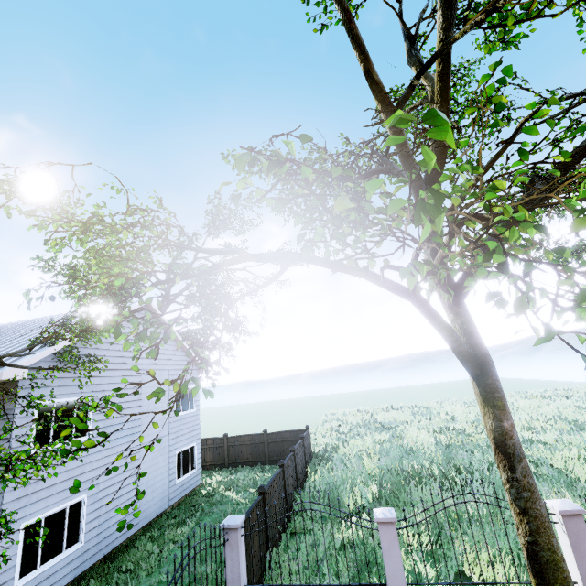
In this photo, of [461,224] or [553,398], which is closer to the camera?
[461,224]

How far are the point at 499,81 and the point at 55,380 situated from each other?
12121mm

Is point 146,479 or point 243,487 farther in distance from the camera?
point 243,487

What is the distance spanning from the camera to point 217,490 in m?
14.6

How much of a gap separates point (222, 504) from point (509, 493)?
12.2 metres

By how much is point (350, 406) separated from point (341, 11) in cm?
4653

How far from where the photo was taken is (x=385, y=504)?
11.5 meters

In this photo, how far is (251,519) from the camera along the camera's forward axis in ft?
25.1

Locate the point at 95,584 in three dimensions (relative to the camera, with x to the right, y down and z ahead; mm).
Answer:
(-5619, 8305, 8344)

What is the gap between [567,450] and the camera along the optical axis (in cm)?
1444

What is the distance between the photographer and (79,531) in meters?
9.08

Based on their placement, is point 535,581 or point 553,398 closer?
point 535,581

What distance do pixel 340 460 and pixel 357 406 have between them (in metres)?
30.8

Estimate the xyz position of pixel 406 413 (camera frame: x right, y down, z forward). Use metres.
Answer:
(10.98, 11.60, 28.22)

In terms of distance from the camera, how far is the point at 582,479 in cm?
1133

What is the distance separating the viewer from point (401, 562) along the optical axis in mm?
5641

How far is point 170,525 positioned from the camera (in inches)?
464

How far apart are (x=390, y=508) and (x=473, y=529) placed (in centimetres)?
441

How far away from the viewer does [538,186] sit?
515 cm

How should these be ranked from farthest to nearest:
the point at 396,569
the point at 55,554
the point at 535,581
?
the point at 55,554 → the point at 396,569 → the point at 535,581

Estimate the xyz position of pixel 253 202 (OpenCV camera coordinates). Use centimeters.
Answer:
(-27, -62, 201)

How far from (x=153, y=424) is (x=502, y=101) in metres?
5.72

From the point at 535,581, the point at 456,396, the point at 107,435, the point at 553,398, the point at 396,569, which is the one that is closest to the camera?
the point at 107,435
